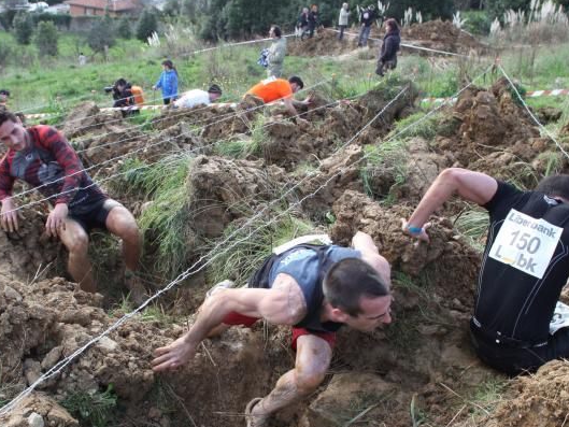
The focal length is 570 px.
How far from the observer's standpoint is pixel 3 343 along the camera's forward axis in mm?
2650

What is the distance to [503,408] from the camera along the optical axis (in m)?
2.49

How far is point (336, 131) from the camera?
21.4ft

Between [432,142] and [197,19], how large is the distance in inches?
1195

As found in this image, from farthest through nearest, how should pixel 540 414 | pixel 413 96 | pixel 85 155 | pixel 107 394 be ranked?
pixel 413 96 > pixel 85 155 > pixel 107 394 > pixel 540 414

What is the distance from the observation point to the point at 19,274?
4.17m

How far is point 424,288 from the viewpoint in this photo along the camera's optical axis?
3354 millimetres

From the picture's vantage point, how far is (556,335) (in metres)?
3.13

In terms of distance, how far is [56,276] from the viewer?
13.3 feet

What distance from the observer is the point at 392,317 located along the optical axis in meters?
3.15

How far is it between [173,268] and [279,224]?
90cm

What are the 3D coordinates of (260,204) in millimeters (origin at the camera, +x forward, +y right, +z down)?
(4450, -190, -62)

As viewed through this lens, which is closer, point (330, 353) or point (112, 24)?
point (330, 353)

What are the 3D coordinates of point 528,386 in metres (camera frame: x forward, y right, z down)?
(2.46, 1.05, 0.75)

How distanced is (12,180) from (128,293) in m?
1.27

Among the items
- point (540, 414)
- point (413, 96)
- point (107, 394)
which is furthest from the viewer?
point (413, 96)

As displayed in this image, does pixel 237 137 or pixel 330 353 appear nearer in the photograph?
pixel 330 353

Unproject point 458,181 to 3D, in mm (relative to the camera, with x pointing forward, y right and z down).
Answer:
(3312, 982, -176)

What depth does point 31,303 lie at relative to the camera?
2.82m

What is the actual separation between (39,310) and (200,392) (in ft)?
3.21

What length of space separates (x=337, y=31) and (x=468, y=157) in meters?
15.8

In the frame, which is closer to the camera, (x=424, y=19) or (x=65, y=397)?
(x=65, y=397)

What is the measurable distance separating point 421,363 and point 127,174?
325 centimetres
